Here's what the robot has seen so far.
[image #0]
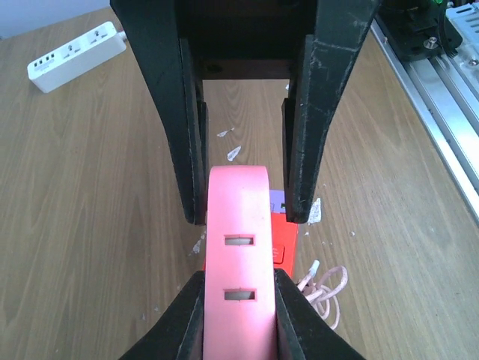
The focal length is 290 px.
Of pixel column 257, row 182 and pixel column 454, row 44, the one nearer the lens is pixel column 257, row 182.
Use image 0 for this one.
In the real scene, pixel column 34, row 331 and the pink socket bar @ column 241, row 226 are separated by 34.0 centimeters, point to point.
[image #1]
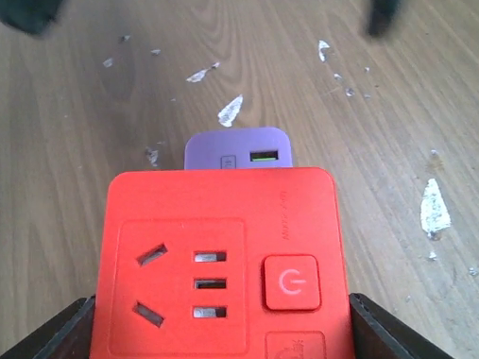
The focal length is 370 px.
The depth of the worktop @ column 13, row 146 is 21.6 centimeters.
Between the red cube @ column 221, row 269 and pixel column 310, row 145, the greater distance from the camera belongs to pixel column 310, row 145.
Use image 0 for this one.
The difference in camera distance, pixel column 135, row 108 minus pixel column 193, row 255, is 12.2 centimeters.
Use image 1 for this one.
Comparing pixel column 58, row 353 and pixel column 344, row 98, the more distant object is pixel column 344, row 98.
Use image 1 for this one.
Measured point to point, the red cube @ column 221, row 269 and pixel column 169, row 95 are 15.9 centimeters apart.
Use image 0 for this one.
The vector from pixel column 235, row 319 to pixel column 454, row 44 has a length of 42.1 centimeters.
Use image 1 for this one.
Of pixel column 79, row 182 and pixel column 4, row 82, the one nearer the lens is pixel column 79, row 182.
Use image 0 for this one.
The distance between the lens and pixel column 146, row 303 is 28.8 centimeters.
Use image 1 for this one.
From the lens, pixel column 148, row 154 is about 20.7 centimeters away.
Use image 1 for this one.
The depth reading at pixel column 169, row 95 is 22.4 centimeters.
